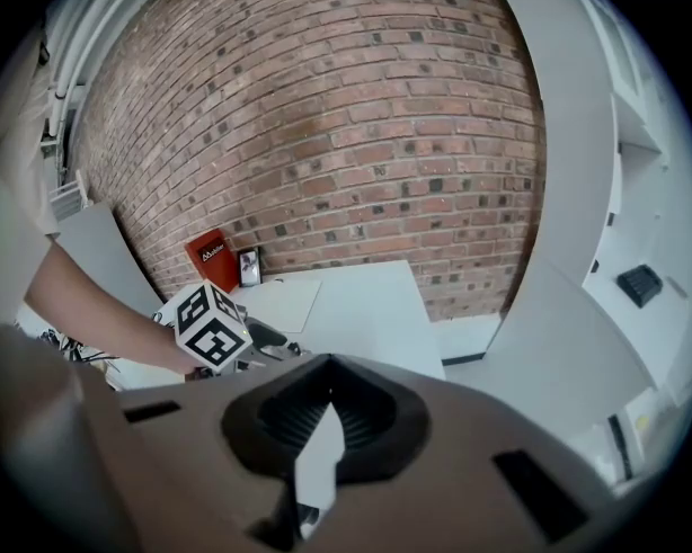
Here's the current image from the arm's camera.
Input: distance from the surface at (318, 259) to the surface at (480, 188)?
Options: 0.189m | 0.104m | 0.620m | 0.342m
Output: 0.620m
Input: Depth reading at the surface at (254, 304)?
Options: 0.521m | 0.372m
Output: 0.521m
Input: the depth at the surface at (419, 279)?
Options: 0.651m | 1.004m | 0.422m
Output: 0.651m
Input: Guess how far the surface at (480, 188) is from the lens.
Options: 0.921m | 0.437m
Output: 0.437m
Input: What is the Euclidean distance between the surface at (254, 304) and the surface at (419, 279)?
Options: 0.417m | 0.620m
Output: 0.620m
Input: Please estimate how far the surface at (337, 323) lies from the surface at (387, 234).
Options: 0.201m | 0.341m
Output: 0.341m
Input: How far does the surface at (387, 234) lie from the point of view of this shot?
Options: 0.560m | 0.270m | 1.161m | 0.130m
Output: 0.560m
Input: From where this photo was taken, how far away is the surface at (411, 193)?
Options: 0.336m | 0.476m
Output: 0.476m
